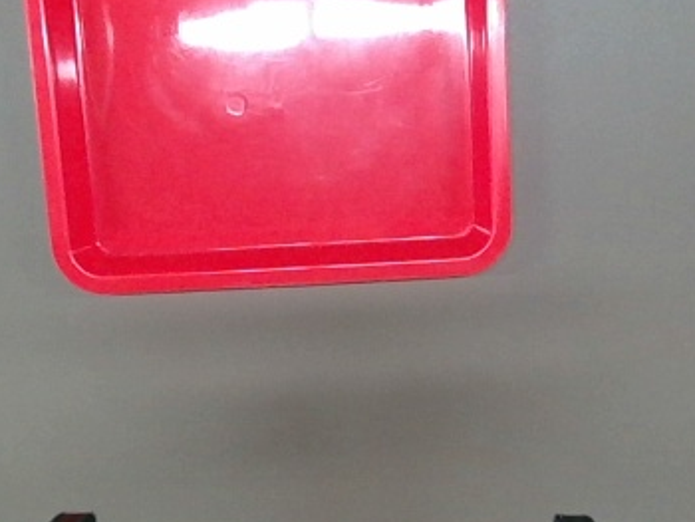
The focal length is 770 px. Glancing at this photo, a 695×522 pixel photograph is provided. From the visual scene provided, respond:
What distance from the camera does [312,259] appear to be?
1.868ft

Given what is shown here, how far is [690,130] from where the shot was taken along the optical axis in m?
0.562

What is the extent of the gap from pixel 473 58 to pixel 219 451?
1.175 feet

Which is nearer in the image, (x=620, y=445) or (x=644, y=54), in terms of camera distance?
(x=644, y=54)

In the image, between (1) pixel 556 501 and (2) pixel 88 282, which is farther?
(1) pixel 556 501

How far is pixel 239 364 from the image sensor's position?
0.599 meters

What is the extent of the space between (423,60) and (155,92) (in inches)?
7.78

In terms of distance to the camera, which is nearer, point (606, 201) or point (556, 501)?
point (606, 201)

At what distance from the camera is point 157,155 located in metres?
0.574

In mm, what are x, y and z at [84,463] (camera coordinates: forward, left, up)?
(615, 207, -159)

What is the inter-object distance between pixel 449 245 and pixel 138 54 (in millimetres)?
267

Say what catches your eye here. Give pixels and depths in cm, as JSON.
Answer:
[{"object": "red tray", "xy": [271, 94], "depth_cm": 56.4}]

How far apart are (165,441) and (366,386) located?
0.536 feet

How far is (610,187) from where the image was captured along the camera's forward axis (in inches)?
22.45

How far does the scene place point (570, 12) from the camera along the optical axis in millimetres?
549

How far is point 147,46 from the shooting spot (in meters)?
0.560

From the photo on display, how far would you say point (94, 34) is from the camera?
55.9 centimetres

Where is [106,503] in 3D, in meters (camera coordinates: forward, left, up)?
(0.621, 0.191, -0.192)
